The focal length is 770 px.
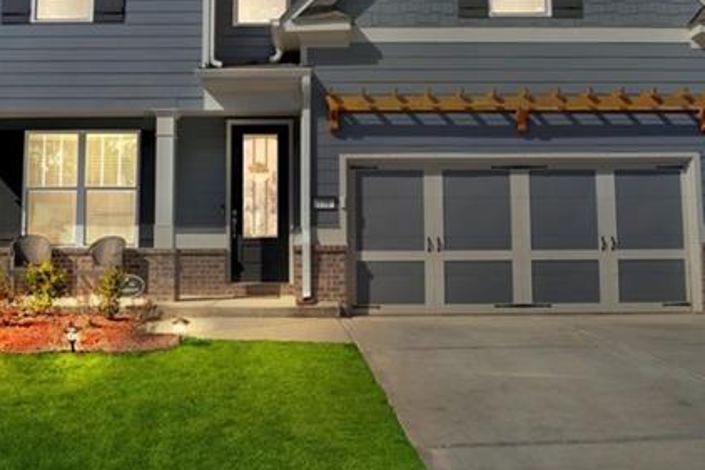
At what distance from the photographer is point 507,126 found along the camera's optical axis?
466 inches

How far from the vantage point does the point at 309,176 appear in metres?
11.5

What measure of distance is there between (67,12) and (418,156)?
20.6 ft

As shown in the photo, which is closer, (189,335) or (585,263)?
(189,335)

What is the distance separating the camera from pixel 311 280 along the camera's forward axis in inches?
444

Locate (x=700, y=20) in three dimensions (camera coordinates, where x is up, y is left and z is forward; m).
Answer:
(3.30, -5.31, 11.95)

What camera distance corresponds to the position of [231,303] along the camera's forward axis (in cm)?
1141

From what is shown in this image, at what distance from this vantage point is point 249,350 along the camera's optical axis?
26.2 ft

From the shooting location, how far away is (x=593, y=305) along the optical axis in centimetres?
1195

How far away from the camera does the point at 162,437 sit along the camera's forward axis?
546cm

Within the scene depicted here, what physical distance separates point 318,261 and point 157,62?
4324 millimetres

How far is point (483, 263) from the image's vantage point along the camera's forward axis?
466 inches

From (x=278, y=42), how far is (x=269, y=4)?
1529mm

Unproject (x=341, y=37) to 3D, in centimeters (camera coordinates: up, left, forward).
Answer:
(299, 18, 1154)

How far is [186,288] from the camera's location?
12.6 metres

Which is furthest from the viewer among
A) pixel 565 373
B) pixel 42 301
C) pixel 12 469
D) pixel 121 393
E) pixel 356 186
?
pixel 356 186

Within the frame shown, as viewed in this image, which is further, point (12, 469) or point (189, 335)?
point (189, 335)

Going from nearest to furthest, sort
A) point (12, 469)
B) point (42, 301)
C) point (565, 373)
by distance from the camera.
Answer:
point (12, 469)
point (565, 373)
point (42, 301)

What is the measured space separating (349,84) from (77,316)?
5.19 meters

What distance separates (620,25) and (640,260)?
12.0ft

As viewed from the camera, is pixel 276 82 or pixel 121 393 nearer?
pixel 121 393

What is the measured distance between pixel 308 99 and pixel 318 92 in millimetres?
202

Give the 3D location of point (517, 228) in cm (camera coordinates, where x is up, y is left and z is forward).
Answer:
(13, -247, 1190)
